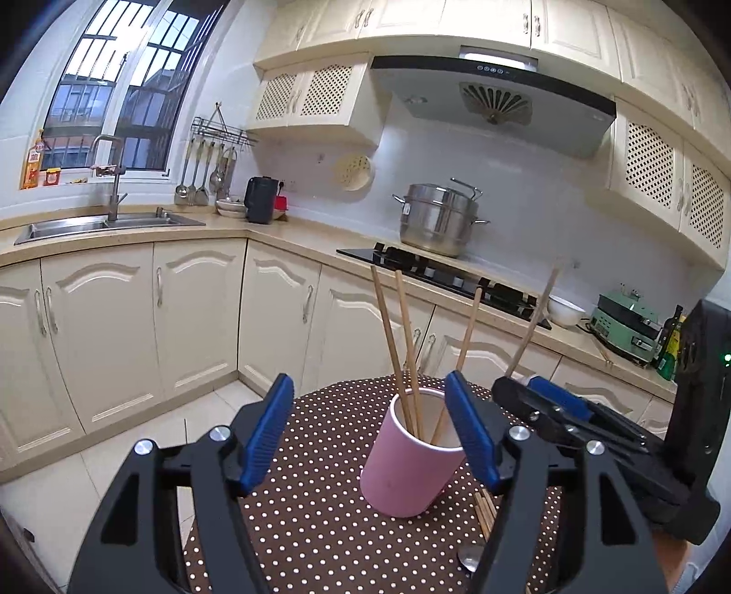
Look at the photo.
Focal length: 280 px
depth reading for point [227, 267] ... 104.9 cm
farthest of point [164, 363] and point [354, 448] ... Point [164, 363]
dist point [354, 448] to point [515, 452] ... 26.5 cm
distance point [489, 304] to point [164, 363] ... 119.8 cm
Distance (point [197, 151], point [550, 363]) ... 181.9 cm
